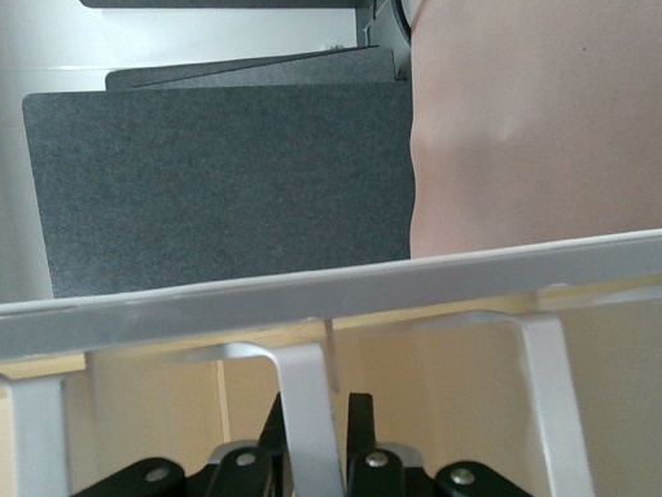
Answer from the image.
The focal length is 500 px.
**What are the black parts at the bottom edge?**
Gripper fingers

**depth of the spot at (608,361)
Report lengths in cm. Number only.**
16.3

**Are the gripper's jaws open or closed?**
The gripper's jaws are open.

**If you measured from the camera, would the spot at (601,231) or the spot at (272,489) be closer?**
spot at (272,489)

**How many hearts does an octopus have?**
An octopus has three hearts.

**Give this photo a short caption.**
Gripper beneath a pale rail and dark grey panels

